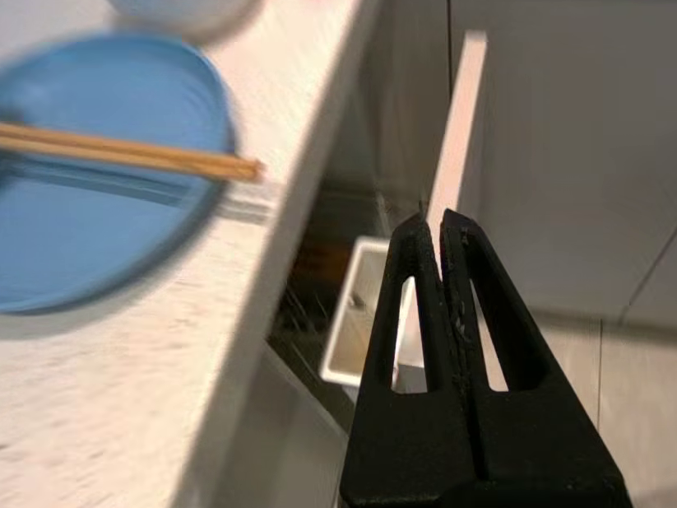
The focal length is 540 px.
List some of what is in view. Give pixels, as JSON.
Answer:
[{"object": "white plastic holder", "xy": [357, 313]}]

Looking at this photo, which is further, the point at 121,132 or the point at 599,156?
the point at 599,156

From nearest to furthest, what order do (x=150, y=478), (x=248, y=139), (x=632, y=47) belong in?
(x=150, y=478)
(x=248, y=139)
(x=632, y=47)

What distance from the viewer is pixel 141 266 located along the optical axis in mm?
307

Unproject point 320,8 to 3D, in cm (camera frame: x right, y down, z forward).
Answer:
(-1.4, -18.9, 41.6)

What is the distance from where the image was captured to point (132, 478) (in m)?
0.248

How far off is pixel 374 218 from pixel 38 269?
0.446 metres

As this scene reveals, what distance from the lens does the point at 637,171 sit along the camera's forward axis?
2.053ft

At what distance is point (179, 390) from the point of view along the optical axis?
0.268 metres

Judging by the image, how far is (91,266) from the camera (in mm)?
311

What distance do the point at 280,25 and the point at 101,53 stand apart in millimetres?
128

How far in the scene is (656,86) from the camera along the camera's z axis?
521 millimetres

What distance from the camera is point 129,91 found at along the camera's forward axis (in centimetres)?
37.7

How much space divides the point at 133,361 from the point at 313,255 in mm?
363

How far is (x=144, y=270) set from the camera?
1.026 ft

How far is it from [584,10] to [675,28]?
88mm

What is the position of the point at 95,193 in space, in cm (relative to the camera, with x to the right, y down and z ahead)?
(-15.0, -3.7, 34.2)

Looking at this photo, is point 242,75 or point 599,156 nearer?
point 242,75
